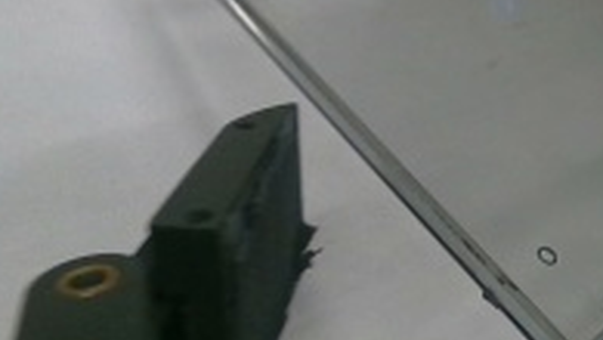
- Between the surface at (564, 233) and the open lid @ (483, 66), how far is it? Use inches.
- ~2.0 in
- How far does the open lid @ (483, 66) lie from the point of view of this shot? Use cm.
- ~17.3 cm
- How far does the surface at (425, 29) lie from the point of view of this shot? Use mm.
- ~174 mm
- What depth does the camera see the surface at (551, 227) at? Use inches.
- ~5.7 in
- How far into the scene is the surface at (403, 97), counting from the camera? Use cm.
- ~15.7 cm
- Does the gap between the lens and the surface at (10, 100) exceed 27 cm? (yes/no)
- No
